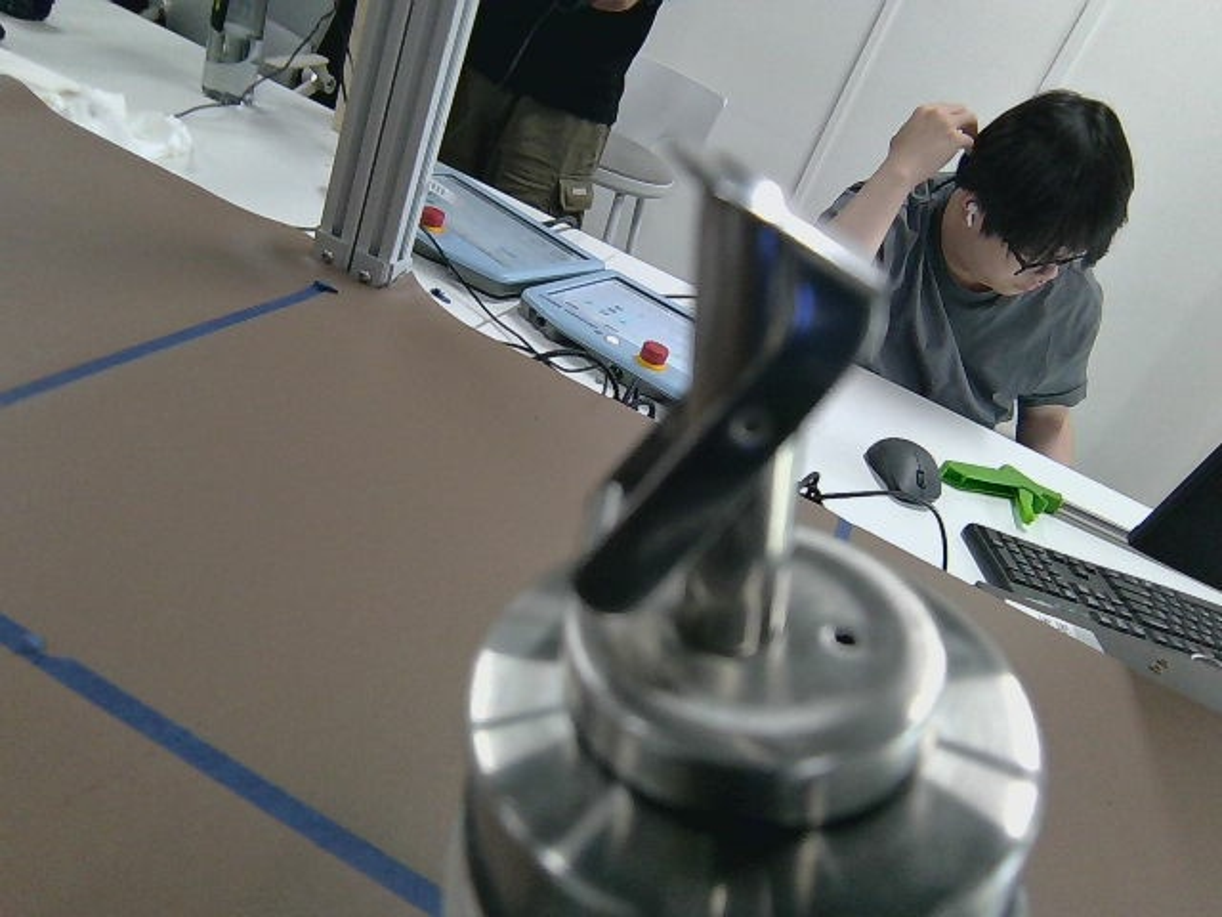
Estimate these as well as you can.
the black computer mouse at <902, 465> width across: 8.7 cm
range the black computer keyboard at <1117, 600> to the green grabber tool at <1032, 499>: 17.7 cm
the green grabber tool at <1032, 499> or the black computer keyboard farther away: the green grabber tool
